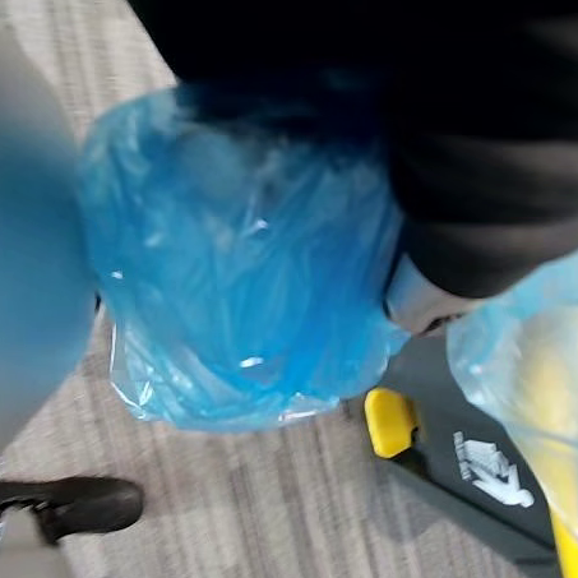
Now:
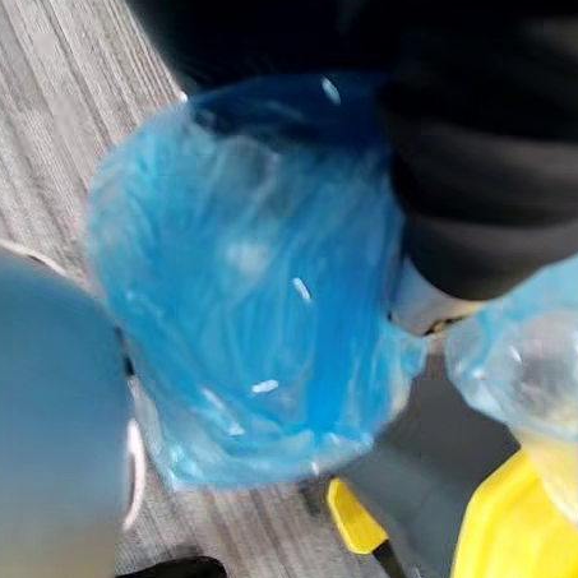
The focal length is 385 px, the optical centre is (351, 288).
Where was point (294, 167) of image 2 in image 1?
moved
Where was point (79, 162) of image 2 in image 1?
hidden
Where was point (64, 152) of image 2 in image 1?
hidden
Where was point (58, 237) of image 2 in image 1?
hidden
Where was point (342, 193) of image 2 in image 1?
moved
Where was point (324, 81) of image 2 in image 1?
moved
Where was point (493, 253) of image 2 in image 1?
on the gripper
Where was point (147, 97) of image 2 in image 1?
hidden
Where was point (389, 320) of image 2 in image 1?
on the gripper
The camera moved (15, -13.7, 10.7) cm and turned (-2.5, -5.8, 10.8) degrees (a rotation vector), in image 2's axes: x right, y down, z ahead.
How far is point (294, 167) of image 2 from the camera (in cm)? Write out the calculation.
Same point in image 1: it moved, so can't triangulate
Depth by eye ≈ 8.1 cm
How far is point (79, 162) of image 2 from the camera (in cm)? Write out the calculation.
Same point in image 1: hidden, so can't triangulate
Depth by eye ≈ 52.3 cm
